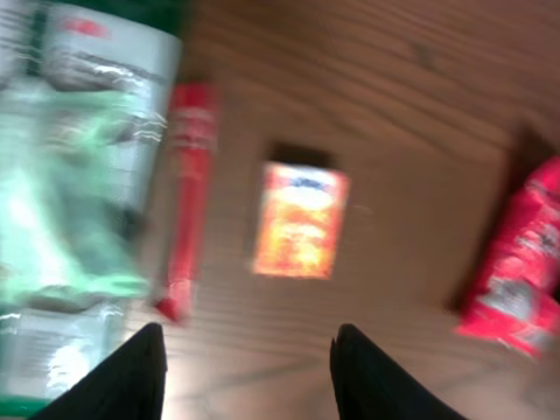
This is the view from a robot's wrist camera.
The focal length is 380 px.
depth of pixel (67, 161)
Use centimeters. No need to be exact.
roughly 19 cm
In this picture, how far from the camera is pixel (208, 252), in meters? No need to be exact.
roughly 0.27 m
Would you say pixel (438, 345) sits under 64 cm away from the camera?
yes
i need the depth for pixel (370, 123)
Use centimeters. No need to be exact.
roughly 29 cm
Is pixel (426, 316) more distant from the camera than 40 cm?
no
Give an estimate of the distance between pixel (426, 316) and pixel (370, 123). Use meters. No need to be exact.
roughly 0.18 m
